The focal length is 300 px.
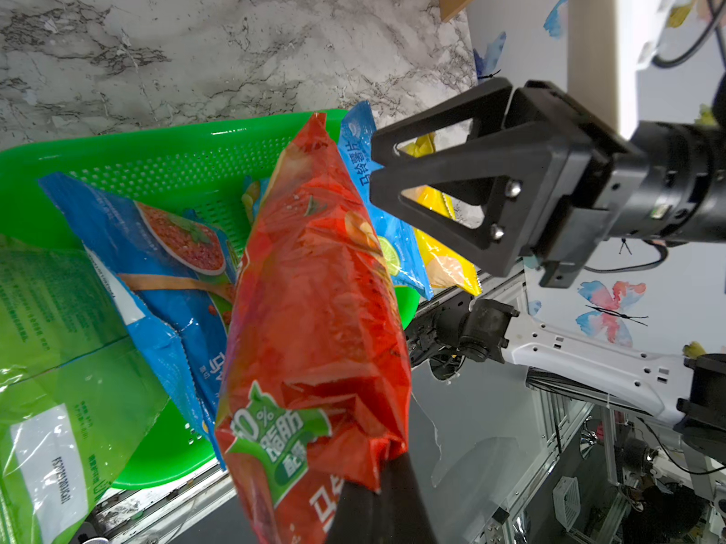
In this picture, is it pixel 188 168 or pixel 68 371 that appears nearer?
pixel 68 371

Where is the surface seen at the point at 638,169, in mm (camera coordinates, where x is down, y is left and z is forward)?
(-34, -98, 105)

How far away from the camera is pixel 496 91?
0.150 metres

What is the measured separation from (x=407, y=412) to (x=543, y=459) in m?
0.990

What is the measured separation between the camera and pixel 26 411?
15.3cm

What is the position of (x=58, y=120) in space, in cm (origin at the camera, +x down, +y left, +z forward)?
(-13.3, 28.4, 30.1)

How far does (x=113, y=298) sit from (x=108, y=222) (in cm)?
3.8

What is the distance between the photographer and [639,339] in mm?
595

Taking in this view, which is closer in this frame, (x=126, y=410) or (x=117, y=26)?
(x=126, y=410)

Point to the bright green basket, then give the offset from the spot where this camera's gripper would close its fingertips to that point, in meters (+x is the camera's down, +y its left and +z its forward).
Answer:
(171, 142), offset (-0.154, 0.165, 0.172)

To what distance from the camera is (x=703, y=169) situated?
0.127 meters

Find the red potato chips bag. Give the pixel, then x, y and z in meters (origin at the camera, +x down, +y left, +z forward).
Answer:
(314,282), at (0.003, 0.015, 0.099)

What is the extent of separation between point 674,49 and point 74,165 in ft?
2.473

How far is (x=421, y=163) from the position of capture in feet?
0.417

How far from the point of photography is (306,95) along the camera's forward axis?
43.2 cm

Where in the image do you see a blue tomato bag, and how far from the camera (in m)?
(163, 245), 0.185 m

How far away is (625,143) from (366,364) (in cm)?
12.3

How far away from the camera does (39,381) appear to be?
159mm

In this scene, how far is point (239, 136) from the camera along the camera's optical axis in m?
0.298

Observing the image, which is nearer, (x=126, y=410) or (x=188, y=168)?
(x=126, y=410)
